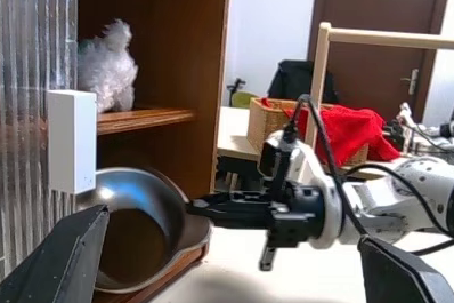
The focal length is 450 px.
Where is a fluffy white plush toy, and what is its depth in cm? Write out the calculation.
Position in the image: (106, 66)
Edge pixels: (107, 25), (107, 110)
Size in the image = 110 − 25 = 85 px
Physical size ≈ 6.9 cm
Depth = focal length × physical size ÷ size in the image = 450 × 6.9 ÷ 85 = 36.5 cm
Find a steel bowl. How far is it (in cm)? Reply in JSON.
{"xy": [152, 230], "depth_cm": 37.0}
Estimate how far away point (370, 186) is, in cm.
39.2
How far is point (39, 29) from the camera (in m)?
0.248
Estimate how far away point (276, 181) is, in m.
0.402
